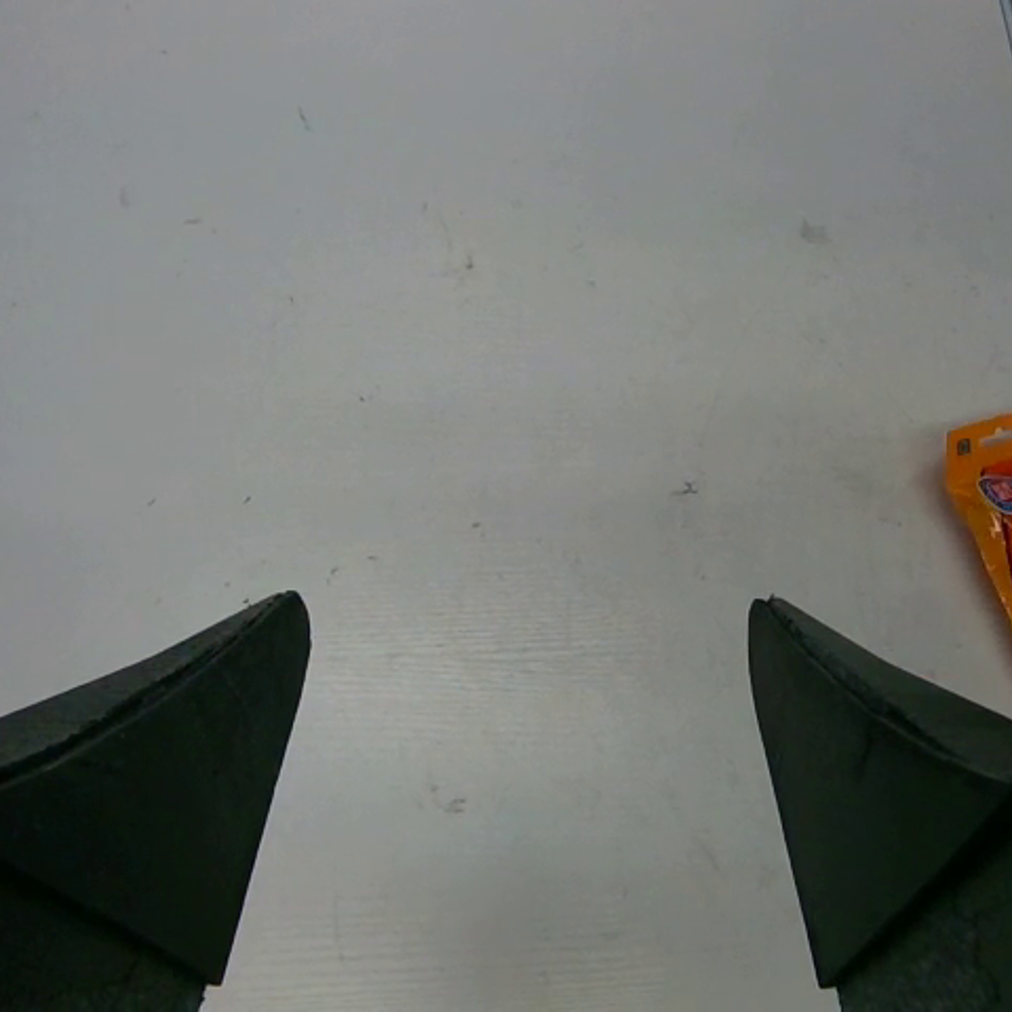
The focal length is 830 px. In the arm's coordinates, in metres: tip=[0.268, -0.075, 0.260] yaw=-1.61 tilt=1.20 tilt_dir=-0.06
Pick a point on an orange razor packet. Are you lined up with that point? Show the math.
Orange razor packet: pixel (1010, 496)
Where the gripper would land if it went straight down: (518, 717)
Offset right in the picture ≈ 0.231 m
Offset up in the picture ≈ 0.104 m
Picture right, in the arm's axes = (cos(yaw), sin(yaw)) = (cos(-1.61), sin(-1.61)) = (-0.039, -0.999)
Picture up, in the arm's axes = (-sin(yaw), cos(yaw)) = (0.999, -0.039)
Move = offset right * picture right + offset up * picture up = 0.231 * (-0.039, -0.999) + 0.104 * (0.999, -0.039) = (0.095, -0.235) m
Goal = tip + move = (0.268, -0.075) + (0.095, -0.235) = (0.363, -0.310) m
Distance to move = sqrt(0.095^2 + (-0.235)^2) = 0.253 m
Lined up (within 0.02 m)? 0.253 >= 0.02, so no
